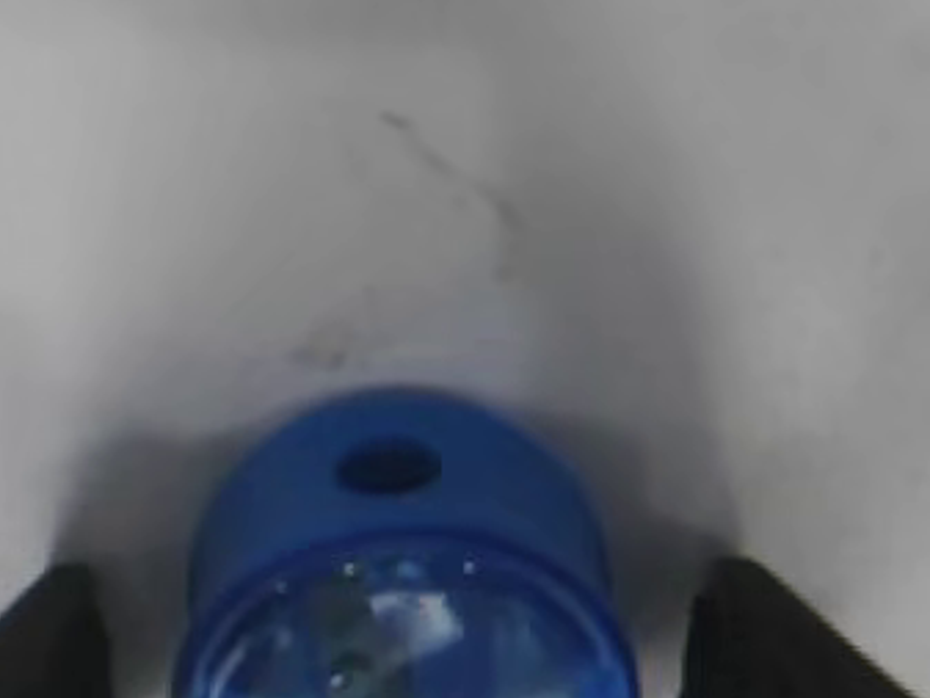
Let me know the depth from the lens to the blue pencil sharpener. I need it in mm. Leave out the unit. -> 100
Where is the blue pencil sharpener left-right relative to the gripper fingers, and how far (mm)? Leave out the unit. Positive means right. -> 1
